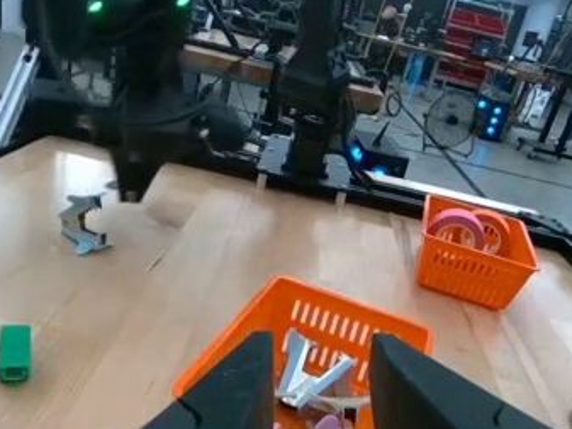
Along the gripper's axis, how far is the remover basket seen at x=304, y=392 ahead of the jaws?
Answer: about 197 millimetres
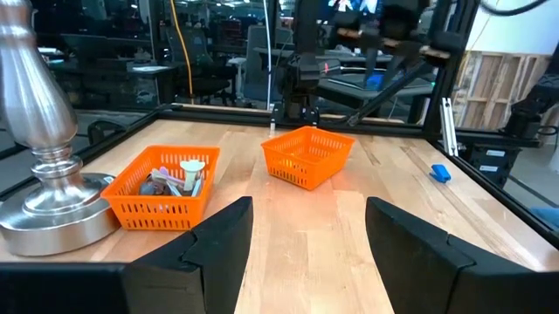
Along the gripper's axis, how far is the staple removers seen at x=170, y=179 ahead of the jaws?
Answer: about 266 millimetres
